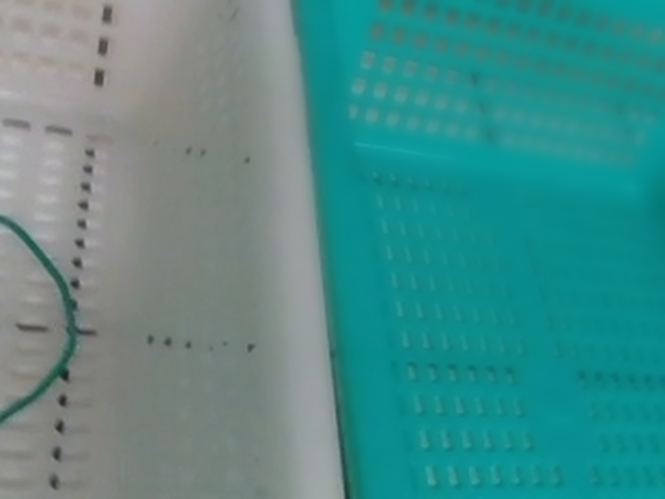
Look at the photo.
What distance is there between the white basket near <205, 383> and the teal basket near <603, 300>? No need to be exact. 23cm
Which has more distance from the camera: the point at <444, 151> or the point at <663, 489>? the point at <444, 151>
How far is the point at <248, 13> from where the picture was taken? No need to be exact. 30cm
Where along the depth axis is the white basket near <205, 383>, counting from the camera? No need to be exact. 25cm
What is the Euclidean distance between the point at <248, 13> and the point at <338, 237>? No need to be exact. 10cm
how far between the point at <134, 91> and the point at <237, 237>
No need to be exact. 14cm
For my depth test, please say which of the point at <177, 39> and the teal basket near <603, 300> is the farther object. the teal basket near <603, 300>
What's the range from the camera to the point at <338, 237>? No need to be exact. 23cm
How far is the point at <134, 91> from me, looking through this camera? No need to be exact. 36cm
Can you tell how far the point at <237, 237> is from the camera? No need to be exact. 25cm
